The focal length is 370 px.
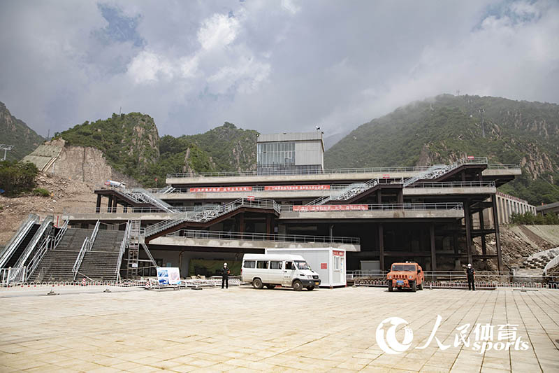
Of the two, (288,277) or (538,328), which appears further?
(288,277)

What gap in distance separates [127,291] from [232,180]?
39346 millimetres

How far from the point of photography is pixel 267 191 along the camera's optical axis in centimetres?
5412

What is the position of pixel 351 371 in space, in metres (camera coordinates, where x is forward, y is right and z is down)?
(5.36, 1.06, 2.72)

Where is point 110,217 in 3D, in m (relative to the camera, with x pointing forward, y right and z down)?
(44.78, -20.69, 3.86)

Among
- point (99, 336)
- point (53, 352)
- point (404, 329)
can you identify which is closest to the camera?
point (53, 352)

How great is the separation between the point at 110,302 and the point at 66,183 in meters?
71.4

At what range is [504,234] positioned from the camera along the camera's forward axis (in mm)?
63656

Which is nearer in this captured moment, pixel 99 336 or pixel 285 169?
pixel 99 336

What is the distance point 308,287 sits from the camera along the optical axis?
74.6 ft

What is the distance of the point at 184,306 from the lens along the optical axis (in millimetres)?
13797

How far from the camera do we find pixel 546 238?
65000 mm

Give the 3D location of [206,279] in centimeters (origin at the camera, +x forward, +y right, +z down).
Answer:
(3284, -657, 836)

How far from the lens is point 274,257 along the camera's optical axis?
77.6 ft

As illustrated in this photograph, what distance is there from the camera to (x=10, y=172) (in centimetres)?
6606

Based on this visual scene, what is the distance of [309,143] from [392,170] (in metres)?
14.3

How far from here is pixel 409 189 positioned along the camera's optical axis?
158 ft

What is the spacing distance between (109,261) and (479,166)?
43.6m

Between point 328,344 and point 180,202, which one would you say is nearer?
point 328,344

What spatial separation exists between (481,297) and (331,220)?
2421 cm

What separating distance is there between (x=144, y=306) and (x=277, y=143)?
50673 mm

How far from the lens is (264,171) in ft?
202

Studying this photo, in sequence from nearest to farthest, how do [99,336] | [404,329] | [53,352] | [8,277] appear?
1. [53,352]
2. [99,336]
3. [404,329]
4. [8,277]
